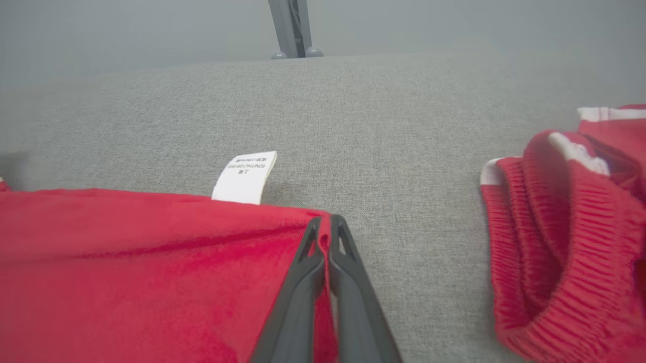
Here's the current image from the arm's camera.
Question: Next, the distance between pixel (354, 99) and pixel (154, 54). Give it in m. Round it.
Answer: 0.59 meters

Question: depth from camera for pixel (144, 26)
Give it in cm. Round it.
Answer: 52 centimeters

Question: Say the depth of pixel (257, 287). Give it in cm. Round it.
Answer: 11 centimeters

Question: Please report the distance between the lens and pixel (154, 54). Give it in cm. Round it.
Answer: 57 centimeters

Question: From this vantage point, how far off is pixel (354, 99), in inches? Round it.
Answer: 9 inches

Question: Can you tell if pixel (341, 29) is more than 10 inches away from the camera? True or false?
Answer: true

